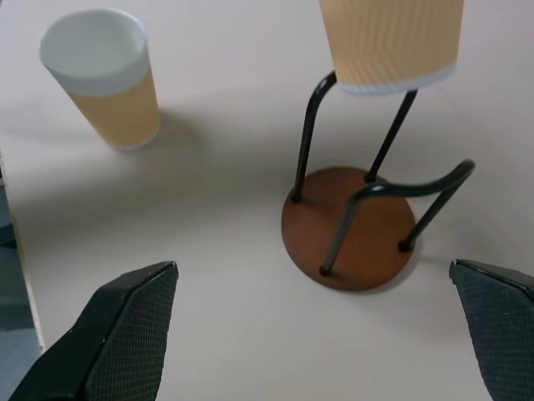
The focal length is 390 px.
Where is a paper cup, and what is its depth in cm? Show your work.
Position in the image: (95, 52)
Edges: (75, 103), (146, 46)
Size in pixels = sqrt((146 - 75)^2 + (103 - 46)^2) = 91 px
Actual size: about 6.6 cm
Depth = focal length * actual size / size in pixels = 390 * 6.6 / 91 = 28.3 cm
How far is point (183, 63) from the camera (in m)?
0.378
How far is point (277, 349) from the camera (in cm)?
26.8
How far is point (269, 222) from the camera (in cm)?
30.9
